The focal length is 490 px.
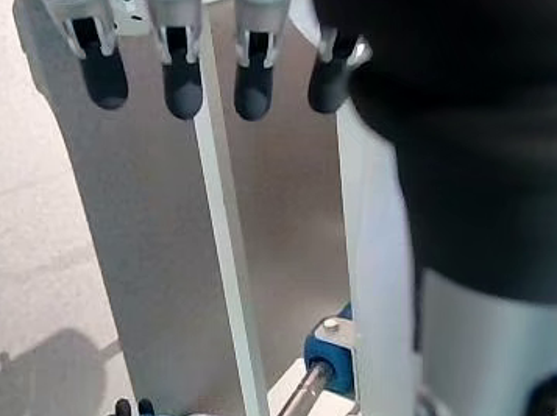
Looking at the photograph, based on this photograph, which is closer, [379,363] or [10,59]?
[379,363]

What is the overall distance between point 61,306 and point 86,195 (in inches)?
6.16

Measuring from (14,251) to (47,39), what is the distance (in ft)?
0.86

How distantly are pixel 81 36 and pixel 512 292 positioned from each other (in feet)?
0.40

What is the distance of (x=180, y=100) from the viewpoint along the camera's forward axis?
0.621 ft

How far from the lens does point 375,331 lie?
0.34m

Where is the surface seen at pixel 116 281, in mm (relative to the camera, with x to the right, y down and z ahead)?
(-244, 108, 702)

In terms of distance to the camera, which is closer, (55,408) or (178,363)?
(55,408)

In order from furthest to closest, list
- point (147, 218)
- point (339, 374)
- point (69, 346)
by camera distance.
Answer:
point (147, 218) → point (69, 346) → point (339, 374)

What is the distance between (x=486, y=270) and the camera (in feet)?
0.23

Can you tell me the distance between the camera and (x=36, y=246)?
23.69 inches

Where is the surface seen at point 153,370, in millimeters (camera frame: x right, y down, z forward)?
(-212, 273, 780)

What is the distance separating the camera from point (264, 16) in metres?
0.16

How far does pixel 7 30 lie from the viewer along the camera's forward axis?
1.858 feet

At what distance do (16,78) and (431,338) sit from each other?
62.3 centimetres

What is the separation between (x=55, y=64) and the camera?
0.61 metres

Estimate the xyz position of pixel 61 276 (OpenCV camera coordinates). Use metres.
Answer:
(-0.296, 0.092, 0.632)

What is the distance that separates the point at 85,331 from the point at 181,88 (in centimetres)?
58.1

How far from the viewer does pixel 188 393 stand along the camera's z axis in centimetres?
85.8

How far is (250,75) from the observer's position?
0.600ft

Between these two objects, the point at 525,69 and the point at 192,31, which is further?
the point at 192,31

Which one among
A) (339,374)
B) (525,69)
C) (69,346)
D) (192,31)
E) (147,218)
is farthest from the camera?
(147,218)
